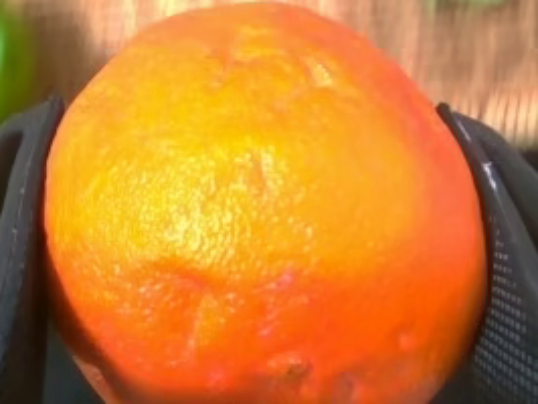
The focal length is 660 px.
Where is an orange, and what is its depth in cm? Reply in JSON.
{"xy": [267, 241], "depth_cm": 7.6}
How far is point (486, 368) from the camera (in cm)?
9.2
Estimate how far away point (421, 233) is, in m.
0.082
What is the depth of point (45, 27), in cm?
25.1
